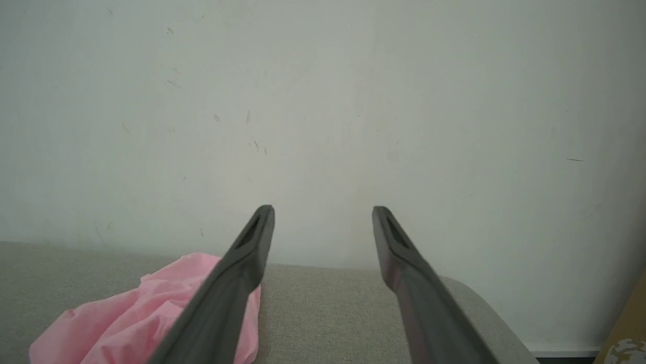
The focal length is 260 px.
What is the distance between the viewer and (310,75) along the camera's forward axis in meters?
0.473

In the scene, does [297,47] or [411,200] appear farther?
[411,200]

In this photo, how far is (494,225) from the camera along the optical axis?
55.0cm

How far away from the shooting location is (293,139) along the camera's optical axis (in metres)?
0.505

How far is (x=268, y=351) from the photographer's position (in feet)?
0.946

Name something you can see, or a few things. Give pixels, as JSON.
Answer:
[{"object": "garment", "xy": [127, 318]}]

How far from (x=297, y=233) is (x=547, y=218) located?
1.786ft

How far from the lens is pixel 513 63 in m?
0.464

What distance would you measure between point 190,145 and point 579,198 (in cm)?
82.1

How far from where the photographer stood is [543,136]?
500mm

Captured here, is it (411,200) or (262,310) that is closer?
(262,310)

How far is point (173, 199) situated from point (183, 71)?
0.259 m

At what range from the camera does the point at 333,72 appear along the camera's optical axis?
1.546 feet

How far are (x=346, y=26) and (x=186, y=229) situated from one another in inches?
20.48

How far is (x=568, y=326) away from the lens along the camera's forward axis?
61.1 cm

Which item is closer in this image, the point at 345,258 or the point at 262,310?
the point at 262,310

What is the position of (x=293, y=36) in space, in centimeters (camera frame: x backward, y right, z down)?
(-45.2, -5.2, -25.9)

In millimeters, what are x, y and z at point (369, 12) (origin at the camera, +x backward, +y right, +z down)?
(-440, 81, -296)
